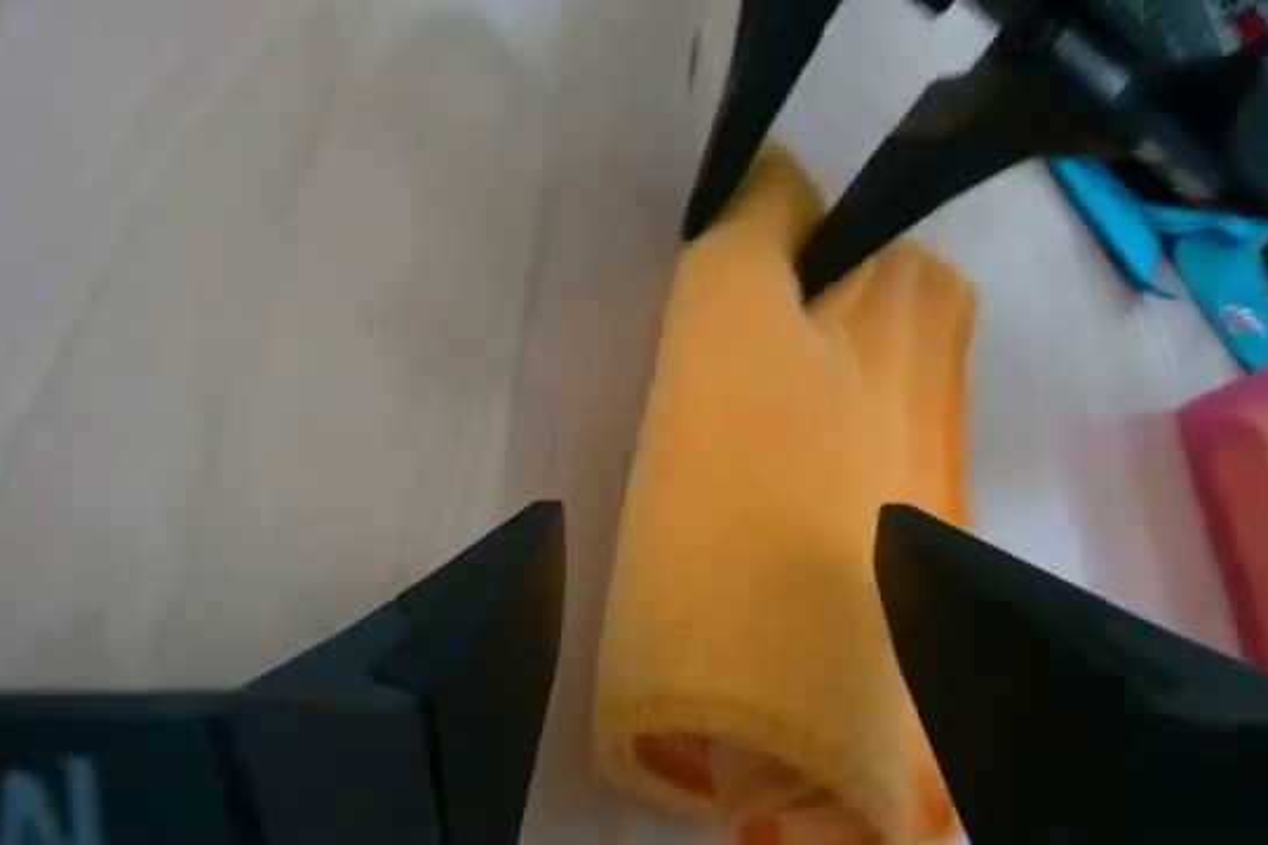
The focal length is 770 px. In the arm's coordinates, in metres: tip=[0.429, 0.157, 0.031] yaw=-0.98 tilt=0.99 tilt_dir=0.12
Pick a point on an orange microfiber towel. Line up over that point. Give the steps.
Orange microfiber towel: at (759, 731)
Going straight down, the gripper lands at: (632, 587)
Gap right in the image ≈ 0.016 m
Gap up in the image ≈ -0.023 m
Image right, in the arm's axes = (cos(yaw), sin(yaw)) = (cos(-0.98), sin(-0.98)) = (0.557, -0.830)
Image up, in the arm's axes = (-sin(yaw), cos(yaw)) = (0.830, 0.557)
Move = gap right · image right + gap up · image up = 0.016 · (0.557, -0.830) + (-0.023) · (0.830, 0.557) = (-0.010, -0.026) m
New position = tip + move = (0.429, 0.157) + (-0.010, -0.026) = (0.419, 0.131) m
Length of the move = √((-0.010)² + (-0.026)²) = 0.028 m
Lined up before moving (within 0.02 m)? 0.028 ≥ 0.02, so no
